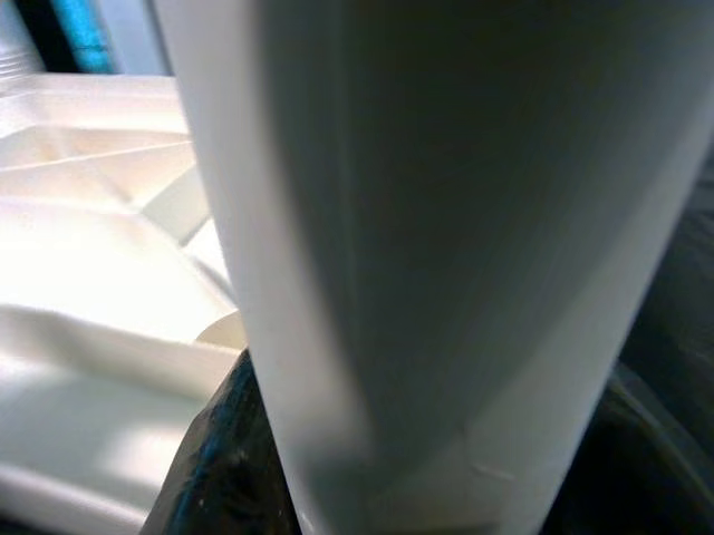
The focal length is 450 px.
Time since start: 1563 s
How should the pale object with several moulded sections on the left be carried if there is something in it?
Keep it level and support it from underneath so nothing spills out.
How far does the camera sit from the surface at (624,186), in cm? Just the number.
5.0
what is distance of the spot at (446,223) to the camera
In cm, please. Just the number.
4.6
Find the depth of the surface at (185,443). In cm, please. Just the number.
6.2
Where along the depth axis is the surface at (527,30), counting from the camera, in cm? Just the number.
4.0
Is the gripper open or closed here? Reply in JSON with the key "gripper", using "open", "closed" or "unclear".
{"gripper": "unclear"}
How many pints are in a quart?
Two pints
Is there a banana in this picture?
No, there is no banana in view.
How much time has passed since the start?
1563 seconds
